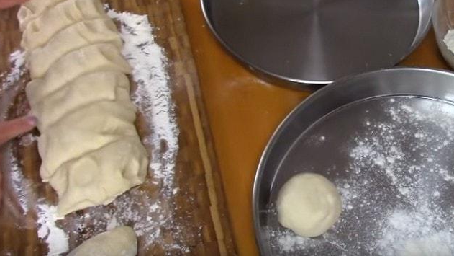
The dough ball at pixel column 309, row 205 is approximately 3.1 inches in width.
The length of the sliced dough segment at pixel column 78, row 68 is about 5.1 inches.
